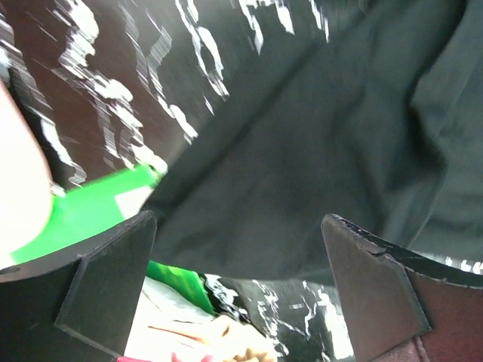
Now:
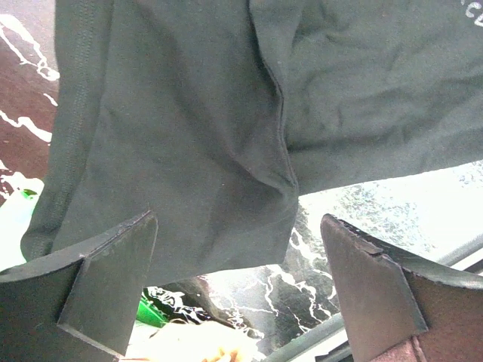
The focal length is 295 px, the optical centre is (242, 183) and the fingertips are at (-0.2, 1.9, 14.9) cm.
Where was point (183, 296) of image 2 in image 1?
[235, 296]
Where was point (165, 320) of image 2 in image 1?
[214, 311]
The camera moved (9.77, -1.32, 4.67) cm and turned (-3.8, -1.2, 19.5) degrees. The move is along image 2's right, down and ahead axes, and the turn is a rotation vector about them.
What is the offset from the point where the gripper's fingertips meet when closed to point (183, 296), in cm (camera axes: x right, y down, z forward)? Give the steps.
Same point in image 1: (235, 296)
Lens distortion: small
Corrected for the turn = (235, 296) rotated by (3.8, 1.2, -19.5) degrees = (275, 269)
Parallax in x = 275 - 183 = 92 px
Pixels from centre = 275 - 242 = 33 px
Depth = (focal length * move right - pixels from centre * move ahead) / parallax = (295 * 9.77 - 33 * 4.67) / 92 = (2882.15 - 154.11) / 92 = 2728.04 / 92 = 29.7 cm
Right of the camera = (x - centre x) * depth / focal length = (183 - 242) * 29.7 / 295 = -5.9 cm
Down from the camera = (y - centre y) * depth / focal length = (296 - 183) * 29.7 / 295 = 11.4 cm
Offset = (right, down, depth) - fingertips = (-5.9, 11.4, 29.7) - (-0.2, 1.9, 14.9) = (-5.7, 9.5, 14.8) cm
Between the fingers? no
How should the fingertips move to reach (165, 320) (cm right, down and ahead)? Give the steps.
Same point in image 1: (214, 311)
Lens distortion: small
Corrected for the turn = (214, 311) rotated by (3.8, 1.2, -19.5) degrees = (261, 290)
Parallax in x = 261 - 165 = 96 px
Pixels from centre = 261 - 242 = 19 px
Depth = (focal length * move right - pixels from centre * move ahead) / parallax = (295 * 9.77 - 19 * 4.67) / 96 = (2882.15 - 88.73) / 96 = 2793.42 / 96 = 29.1 cm
Right of the camera: about -7.7 cm
Down from the camera: about 13.7 cm
Offset = (right, down, depth) - fingertips = (-7.7, 13.7, 29.1) - (-0.2, 1.9, 14.9) = (-7.5, 11.8, 14.2) cm
Between the fingers? no
